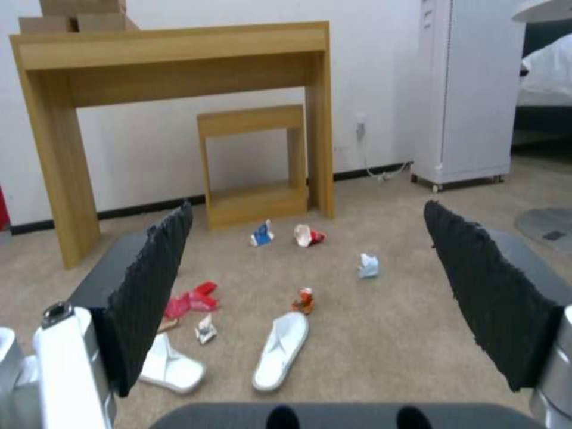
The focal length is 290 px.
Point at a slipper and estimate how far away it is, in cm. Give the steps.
Location: (282, 351)
Opposite edges: (266, 391), (297, 311)
Apparent size = √((297 − 266)² + (391 − 311)²) = 86 px
Physical size ≈ 23.4 cm
Distance from the camera = focal length × physical size / apparent size = 290 × 23.4 / 86 = 78.9 cm
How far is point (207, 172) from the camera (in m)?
1.606
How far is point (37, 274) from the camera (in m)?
1.327
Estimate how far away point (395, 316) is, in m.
0.901
